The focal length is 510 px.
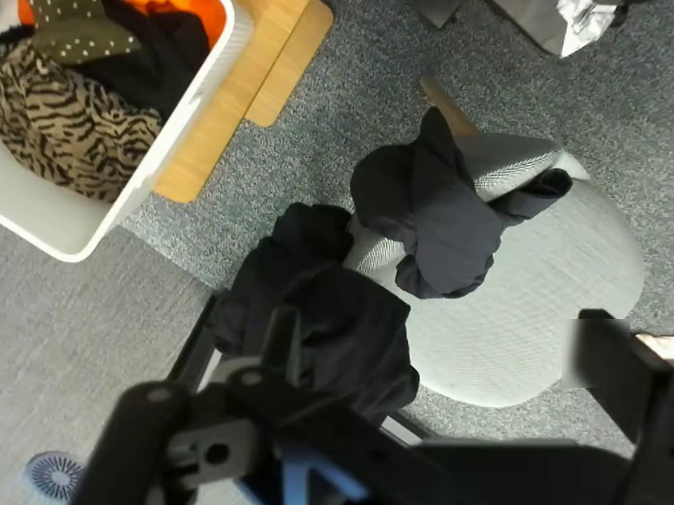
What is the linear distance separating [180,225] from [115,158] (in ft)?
2.76

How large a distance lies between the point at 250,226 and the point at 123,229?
1.135 ft

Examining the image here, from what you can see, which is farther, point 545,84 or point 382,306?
point 545,84

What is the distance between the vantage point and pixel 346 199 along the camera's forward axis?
132.0 centimetres

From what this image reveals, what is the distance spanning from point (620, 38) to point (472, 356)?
809mm

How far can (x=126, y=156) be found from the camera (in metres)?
0.55

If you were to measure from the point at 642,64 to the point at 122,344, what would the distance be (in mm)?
1551

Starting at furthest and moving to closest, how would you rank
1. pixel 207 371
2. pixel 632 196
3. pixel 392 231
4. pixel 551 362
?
pixel 632 196
pixel 207 371
pixel 551 362
pixel 392 231

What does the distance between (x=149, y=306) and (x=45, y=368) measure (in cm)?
40.0

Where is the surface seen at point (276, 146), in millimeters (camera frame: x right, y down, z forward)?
(-150, -263, 1277)

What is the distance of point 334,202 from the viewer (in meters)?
1.33

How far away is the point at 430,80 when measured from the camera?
1167mm

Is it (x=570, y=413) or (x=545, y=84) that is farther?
(x=570, y=413)

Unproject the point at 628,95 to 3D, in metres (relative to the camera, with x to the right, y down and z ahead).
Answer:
(0.677, -0.365, 1.194)

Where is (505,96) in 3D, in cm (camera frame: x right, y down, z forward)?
(39.4, -36.6, 120.5)

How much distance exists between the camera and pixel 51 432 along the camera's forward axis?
1654 millimetres

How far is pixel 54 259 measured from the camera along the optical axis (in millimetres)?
1427

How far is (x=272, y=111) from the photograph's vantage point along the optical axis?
4.022 ft

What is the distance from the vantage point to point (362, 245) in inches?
20.59

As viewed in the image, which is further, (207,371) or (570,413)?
(570,413)

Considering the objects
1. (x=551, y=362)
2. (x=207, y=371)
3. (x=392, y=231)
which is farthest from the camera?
(x=207, y=371)

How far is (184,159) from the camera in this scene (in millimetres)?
611

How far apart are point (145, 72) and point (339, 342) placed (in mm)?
331
